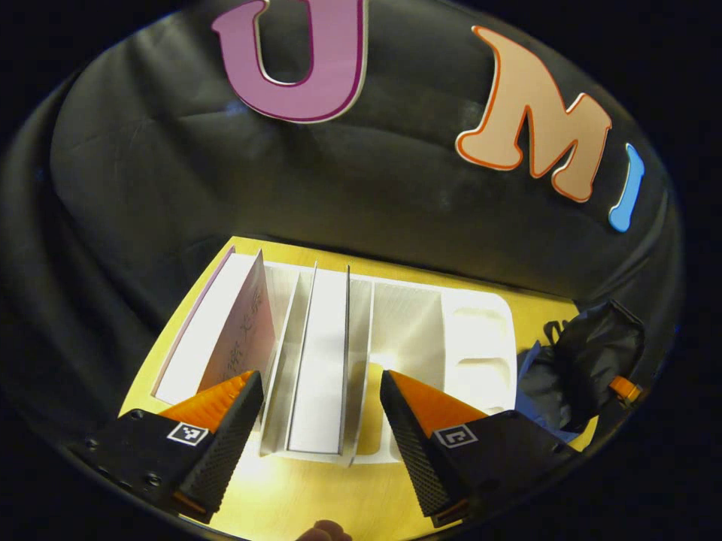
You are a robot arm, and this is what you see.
For the point at [159, 191] versus the point at [520, 258], the deeper object is the point at [520, 258].
The point at [207, 417] has a depth from the camera of 71 millimeters.
Measured from the camera, the point at [390, 282] is 257 millimeters away.
